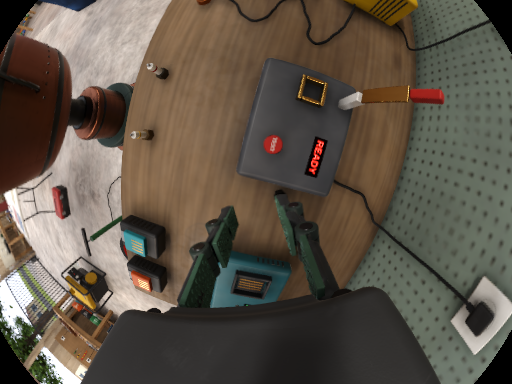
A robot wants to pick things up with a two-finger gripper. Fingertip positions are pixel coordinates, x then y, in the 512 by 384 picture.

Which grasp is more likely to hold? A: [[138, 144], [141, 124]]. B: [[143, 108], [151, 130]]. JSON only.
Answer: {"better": "A", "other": "misses"}

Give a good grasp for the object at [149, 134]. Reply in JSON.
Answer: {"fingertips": [[133, 146], [150, 123]]}

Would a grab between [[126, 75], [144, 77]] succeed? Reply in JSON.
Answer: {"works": false, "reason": "misses"}

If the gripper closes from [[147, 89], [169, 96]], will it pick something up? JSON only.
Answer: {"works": false, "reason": "misses"}

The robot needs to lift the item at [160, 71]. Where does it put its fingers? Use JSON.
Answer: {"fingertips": [[145, 80], [168, 59]]}

